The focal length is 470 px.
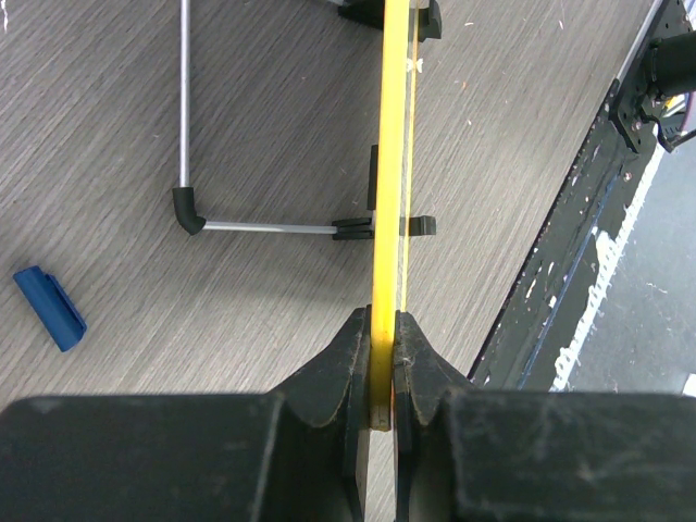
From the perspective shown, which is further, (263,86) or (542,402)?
(263,86)

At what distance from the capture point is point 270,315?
29.7 centimetres

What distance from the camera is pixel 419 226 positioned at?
32.4cm

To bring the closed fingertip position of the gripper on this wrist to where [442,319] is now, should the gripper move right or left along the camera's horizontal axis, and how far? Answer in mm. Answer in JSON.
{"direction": "right", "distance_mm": 66}

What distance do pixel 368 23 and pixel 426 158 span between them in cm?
10.1

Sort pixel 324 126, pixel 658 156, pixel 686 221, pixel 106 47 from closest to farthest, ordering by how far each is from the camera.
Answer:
pixel 106 47
pixel 324 126
pixel 658 156
pixel 686 221

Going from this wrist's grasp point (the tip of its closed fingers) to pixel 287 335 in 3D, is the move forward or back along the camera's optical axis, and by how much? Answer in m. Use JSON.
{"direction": "forward", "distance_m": 0.155}

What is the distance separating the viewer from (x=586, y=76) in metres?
0.45

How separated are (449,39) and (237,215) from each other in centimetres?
21.5

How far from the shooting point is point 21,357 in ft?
0.77

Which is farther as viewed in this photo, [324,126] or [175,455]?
[324,126]

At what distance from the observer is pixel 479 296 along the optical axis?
0.39 m

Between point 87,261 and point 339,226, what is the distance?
14.4 centimetres

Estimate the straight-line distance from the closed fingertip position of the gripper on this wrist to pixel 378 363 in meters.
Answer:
0.04

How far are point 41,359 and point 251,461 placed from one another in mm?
248

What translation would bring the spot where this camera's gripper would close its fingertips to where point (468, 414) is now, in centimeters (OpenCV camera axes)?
(0.0, -0.6, -11.2)

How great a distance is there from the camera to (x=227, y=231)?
11.06 inches

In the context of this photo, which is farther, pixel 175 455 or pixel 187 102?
pixel 187 102

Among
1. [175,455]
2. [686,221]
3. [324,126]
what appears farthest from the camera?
[686,221]

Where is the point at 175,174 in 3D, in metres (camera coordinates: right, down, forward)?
(-0.093, -0.047, 0.264)

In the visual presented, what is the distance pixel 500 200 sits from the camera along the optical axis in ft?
1.30

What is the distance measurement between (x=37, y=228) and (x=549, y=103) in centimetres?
40.7

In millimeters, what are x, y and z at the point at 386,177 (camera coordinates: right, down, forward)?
(10, -20, 113)

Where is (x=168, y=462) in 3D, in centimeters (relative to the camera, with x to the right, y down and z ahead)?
(-1.2, 1.4, 3.3)

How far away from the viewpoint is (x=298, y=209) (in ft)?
0.99

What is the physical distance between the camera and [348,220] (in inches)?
12.47

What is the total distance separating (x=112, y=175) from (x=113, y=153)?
1.1cm
